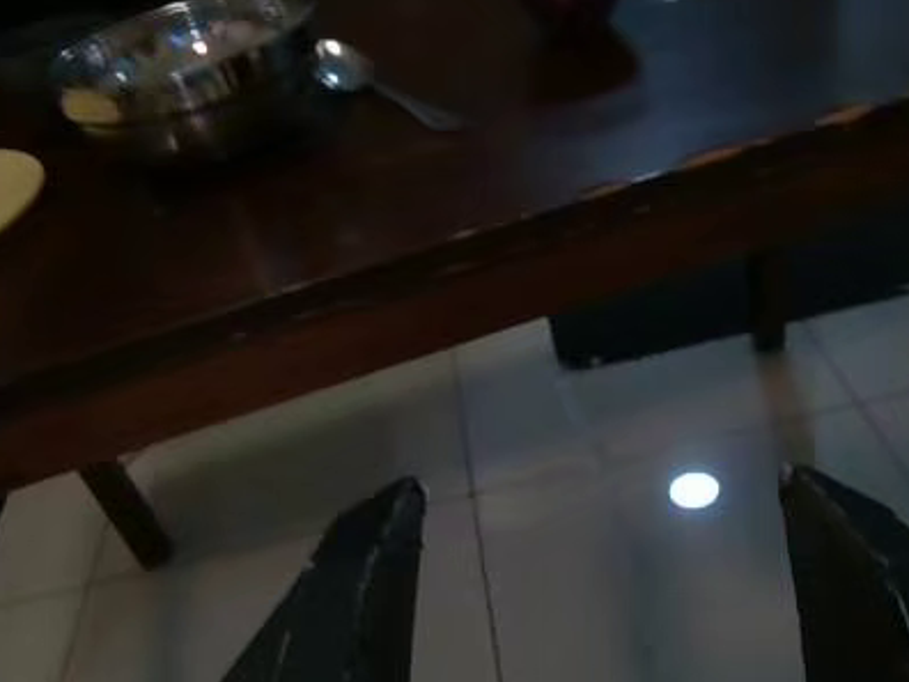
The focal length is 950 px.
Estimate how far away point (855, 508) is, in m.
0.097
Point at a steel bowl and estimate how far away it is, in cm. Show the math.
Pixel: (196, 79)
Edges: (63, 114), (313, 51)
Size in pixels = sqrt((313 - 63)^2 + (114 - 51)^2) = 258 px
True size ≈ 14.6 cm
Distance from the camera = focal length * true size / size in pixels = 950 * 14.6 / 258 = 53.8 cm
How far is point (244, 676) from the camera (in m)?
0.081
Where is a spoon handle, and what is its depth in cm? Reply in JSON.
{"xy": [425, 113], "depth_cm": 56.5}
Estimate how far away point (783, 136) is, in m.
0.465
